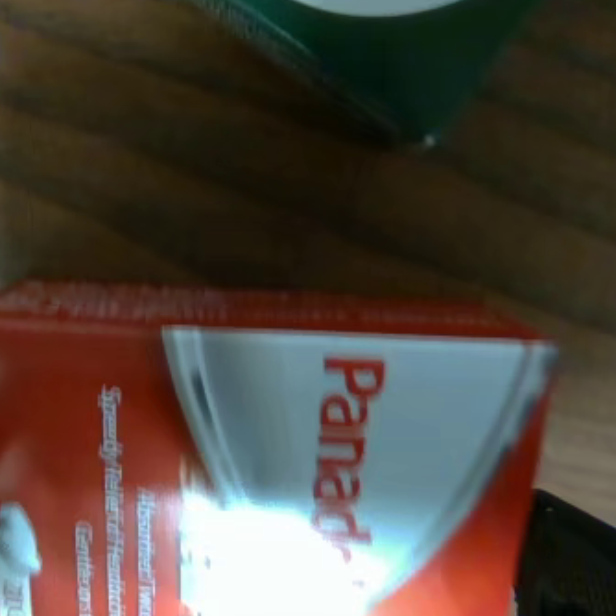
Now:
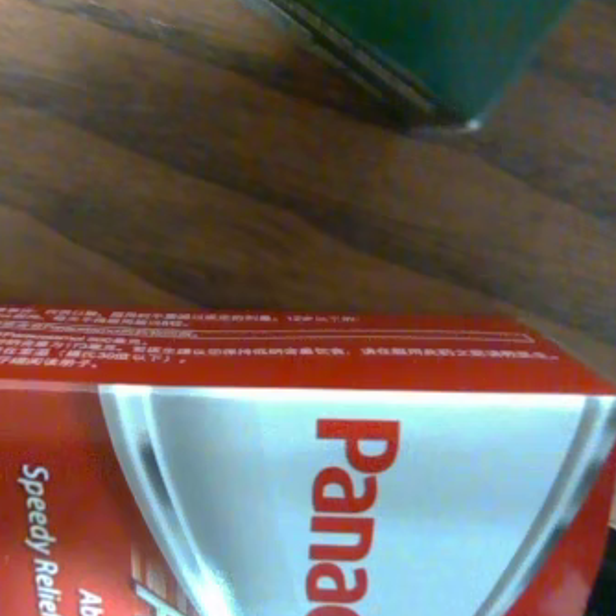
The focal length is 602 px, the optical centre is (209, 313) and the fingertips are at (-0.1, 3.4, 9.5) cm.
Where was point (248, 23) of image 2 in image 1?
[266, 71]
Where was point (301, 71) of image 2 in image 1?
[306, 106]
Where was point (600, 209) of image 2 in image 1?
[545, 208]
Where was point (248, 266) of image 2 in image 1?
[268, 258]
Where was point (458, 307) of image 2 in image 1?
[437, 288]
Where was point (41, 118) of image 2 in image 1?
[104, 144]
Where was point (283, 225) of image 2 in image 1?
[294, 225]
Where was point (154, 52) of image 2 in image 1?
[193, 94]
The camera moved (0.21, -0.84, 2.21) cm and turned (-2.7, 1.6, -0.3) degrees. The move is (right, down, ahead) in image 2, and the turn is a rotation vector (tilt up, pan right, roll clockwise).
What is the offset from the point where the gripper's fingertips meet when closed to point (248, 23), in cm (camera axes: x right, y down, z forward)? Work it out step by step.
Same point in image 1: (266, 71)
Lens distortion: small
Corrected for the turn = (266, 71) rotated by (2.7, -1.6, 0.3) degrees = (251, 38)
Parallax in y = 38 - 23 = 15 px
Pixels from centre = 38 - 313 = -275 px
Depth = (focal length * move down - pixels from centre * move ahead) / parallax = (602 * (-0.84) - (-275) * 2.21) / 15 = (-505.68 - (-607.75)) / 15 = 102.07 / 15 = 6.8 cm
Right of the camera = (x - centre x) * depth / focal length = (248 - 209) * 6.8 / 602 = 0.4 cm
Down from the camera = (y - centre y) * depth / focal length = (23 - 313) * 6.8 / 602 = -3.3 cm
From the fingertips = (right, down, depth) - fingertips = (0.4, -3.3, 6.8) - (-0.1, 3.4, 9.5) = (0.5, -6.7, -2.7) cm
Between the fingers? no
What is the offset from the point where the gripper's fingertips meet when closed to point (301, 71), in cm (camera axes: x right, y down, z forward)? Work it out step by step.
Same point in image 1: (306, 106)
Lens distortion: small
Corrected for the turn = (306, 106) rotated by (2.7, -1.6, 0.3) degrees = (292, 75)
Parallax in x = 292 - 301 = -9 px, too small to triangulate
Depth by eye ≈ 7.9 cm
Right of the camera = (x - centre x) * depth / focal length = (301 - 209) * 7.9 / 602 = 1.2 cm
Down from the camera = (y - centre y) * depth / focal length = (71 - 313) * 7.9 / 602 = -3.2 cm
From the fingertips = (right, down, depth) - fingertips = (1.2, -3.2, 7.9) - (-0.1, 3.4, 9.5) = (1.3, -6.6, -1.6) cm
Between the fingers? no
